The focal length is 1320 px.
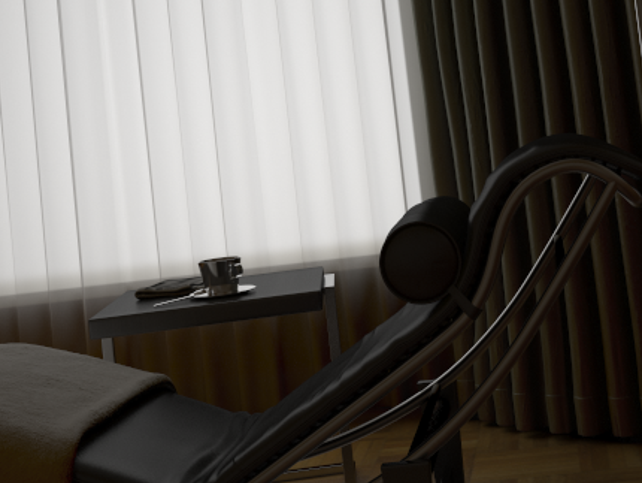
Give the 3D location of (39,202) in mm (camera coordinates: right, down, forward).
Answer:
(-849, -124, 4110)

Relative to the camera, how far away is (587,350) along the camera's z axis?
339 cm

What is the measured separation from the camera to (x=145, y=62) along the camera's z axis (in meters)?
3.98

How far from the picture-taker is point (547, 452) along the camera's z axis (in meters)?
3.39

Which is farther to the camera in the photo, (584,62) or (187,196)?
(187,196)

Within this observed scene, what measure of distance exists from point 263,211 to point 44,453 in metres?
1.84

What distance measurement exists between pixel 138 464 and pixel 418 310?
0.52 metres

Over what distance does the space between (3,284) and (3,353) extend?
151 cm

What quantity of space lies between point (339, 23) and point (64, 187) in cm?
97

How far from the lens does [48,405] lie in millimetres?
2381

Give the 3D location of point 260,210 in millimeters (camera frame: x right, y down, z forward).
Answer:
(-177, -95, 3964)

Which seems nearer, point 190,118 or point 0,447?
point 0,447

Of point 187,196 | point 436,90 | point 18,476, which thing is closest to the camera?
point 18,476

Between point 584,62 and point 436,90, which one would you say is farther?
point 436,90

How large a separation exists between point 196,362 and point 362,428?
1.45m

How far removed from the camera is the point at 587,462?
3246 mm

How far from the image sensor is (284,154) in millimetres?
3980

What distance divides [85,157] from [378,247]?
924mm

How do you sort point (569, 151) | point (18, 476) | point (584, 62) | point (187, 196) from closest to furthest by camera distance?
point (569, 151) < point (18, 476) < point (584, 62) < point (187, 196)

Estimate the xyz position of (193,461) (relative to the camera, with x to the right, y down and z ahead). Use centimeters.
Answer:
(-21, 36, 236)

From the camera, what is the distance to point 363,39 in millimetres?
3883

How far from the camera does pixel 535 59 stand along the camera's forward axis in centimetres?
343

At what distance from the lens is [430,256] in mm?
2081
